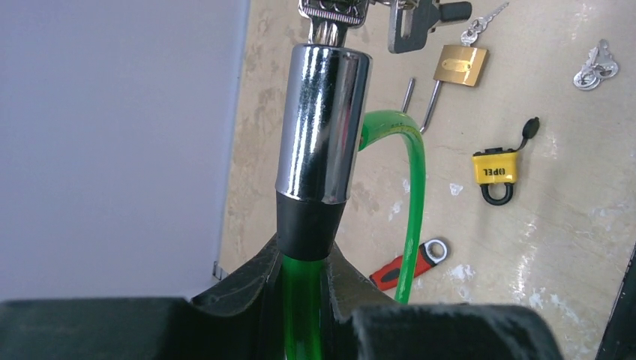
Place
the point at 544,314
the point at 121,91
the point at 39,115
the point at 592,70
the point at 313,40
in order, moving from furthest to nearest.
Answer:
the point at 121,91 → the point at 39,115 → the point at 544,314 → the point at 592,70 → the point at 313,40

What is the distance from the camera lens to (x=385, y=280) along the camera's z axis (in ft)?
1.564

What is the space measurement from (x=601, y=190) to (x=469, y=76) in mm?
187

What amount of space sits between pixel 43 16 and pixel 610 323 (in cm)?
85.2

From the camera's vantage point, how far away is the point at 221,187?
80.6cm

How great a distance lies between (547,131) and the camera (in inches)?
13.97

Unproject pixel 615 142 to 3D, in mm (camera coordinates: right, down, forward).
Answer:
(292, -41, 319)

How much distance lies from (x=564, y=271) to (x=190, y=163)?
0.699 metres

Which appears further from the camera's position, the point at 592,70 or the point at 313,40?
the point at 592,70

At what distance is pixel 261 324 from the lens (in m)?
0.067

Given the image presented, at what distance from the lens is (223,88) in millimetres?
746

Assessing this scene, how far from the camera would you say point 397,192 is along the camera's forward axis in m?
0.479

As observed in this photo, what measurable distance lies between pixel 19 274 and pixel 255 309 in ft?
2.397

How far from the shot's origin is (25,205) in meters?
0.542

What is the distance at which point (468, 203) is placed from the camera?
1.351 feet

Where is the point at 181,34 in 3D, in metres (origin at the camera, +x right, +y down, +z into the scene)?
(-0.288, -0.303, 0.651)

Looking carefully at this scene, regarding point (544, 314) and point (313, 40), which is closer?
point (313, 40)
